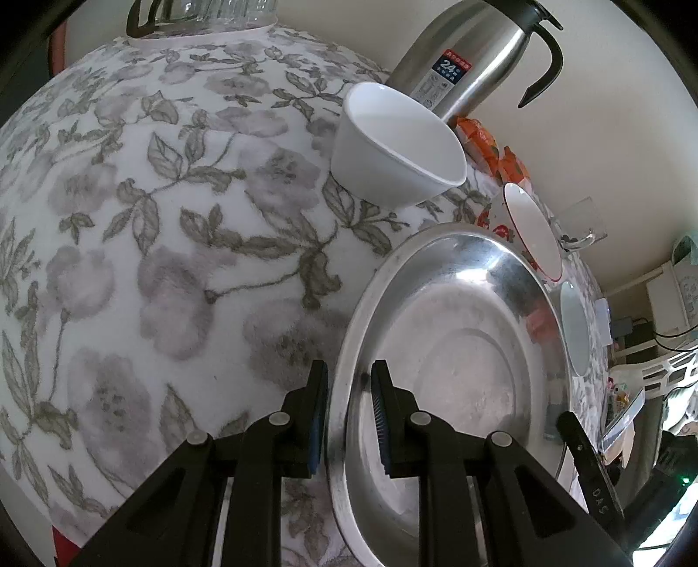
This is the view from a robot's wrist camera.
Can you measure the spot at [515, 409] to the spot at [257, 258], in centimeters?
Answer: 23.4 centimeters
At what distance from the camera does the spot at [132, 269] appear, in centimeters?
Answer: 12.0 centimeters
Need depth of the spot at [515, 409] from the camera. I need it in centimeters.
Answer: 18.3 centimeters
